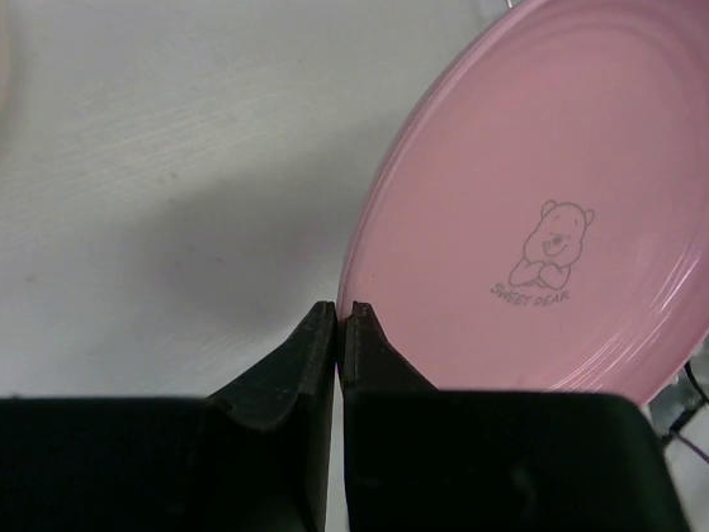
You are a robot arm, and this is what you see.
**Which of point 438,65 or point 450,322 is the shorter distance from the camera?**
Point 450,322

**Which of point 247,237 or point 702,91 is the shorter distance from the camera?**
Point 702,91

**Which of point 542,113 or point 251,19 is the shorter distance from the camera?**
Point 542,113

